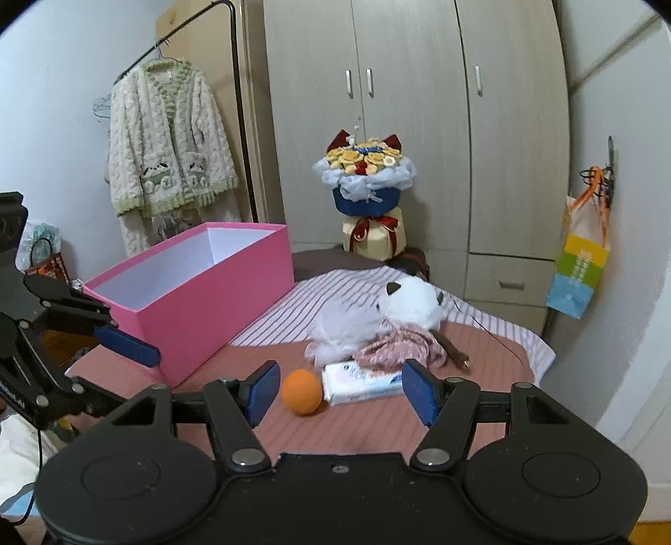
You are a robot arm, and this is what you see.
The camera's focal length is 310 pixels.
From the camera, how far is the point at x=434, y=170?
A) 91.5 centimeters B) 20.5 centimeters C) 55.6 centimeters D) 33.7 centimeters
A
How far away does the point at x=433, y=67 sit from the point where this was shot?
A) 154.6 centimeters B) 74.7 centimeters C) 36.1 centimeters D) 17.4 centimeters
B
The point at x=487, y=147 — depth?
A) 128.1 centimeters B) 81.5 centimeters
B
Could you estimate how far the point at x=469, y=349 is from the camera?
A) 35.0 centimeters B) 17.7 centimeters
A
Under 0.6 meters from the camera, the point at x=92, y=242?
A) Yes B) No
B
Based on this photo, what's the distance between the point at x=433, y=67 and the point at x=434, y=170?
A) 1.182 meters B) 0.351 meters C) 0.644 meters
B
